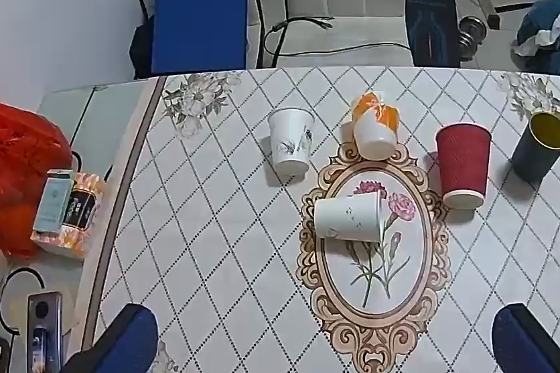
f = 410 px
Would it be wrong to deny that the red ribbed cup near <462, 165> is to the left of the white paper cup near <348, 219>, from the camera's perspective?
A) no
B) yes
A
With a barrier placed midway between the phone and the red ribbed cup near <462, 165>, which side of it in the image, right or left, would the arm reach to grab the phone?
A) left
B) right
A
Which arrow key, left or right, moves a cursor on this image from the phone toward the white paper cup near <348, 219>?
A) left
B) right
B
